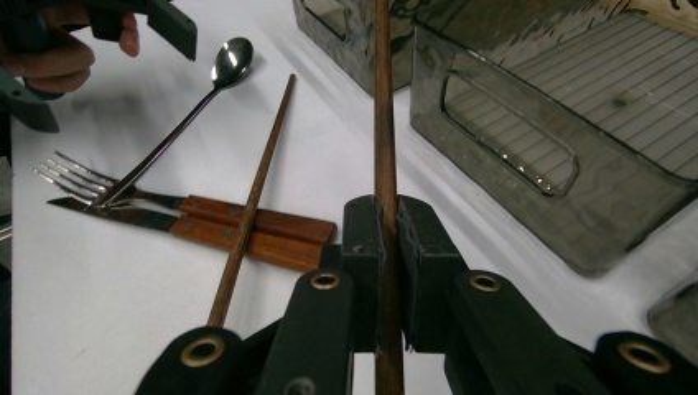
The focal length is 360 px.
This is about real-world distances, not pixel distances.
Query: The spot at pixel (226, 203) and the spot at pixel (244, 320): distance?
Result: 70 millimetres.
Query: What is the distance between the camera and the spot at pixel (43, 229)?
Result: 229 millimetres.
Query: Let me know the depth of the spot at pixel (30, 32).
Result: 222 millimetres.
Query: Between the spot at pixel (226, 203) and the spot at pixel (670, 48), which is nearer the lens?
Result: The spot at pixel (226, 203).
